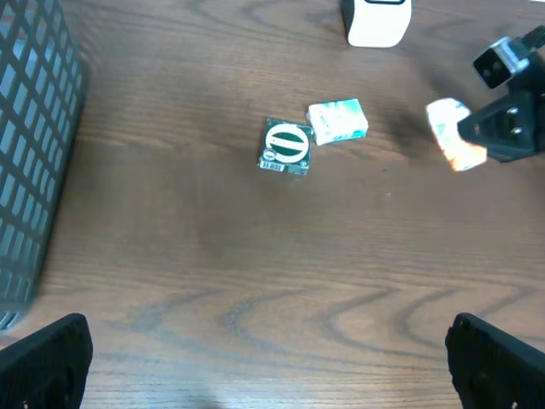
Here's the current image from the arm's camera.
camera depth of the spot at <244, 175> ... 48.1 centimeters
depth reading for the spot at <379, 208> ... 49.4 centimeters
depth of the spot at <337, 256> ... 46.3 centimeters
